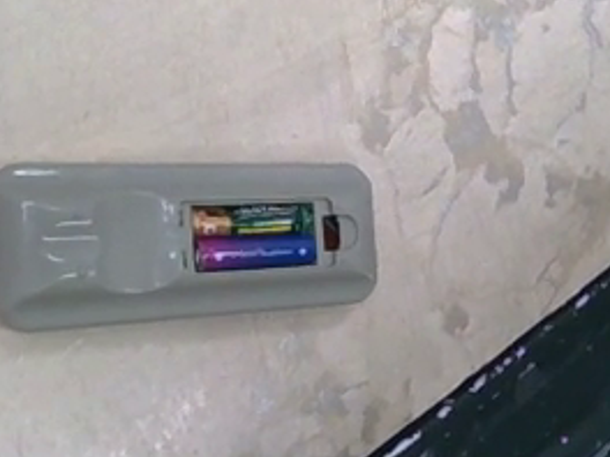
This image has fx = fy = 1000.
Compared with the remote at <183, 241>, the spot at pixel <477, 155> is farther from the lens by 97 millimeters.
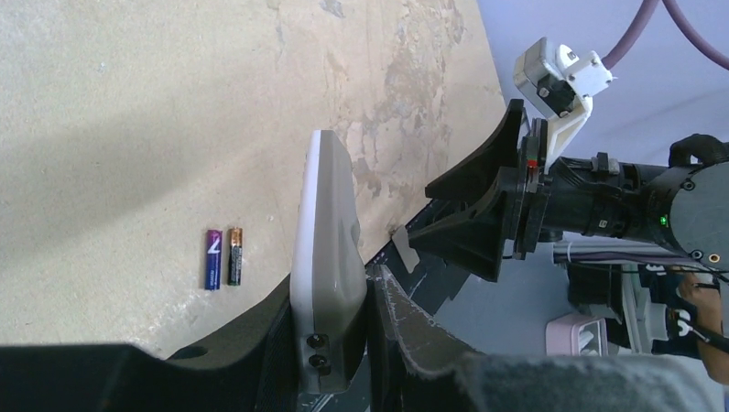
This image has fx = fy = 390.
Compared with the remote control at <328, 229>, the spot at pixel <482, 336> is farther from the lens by 435 millimeters.
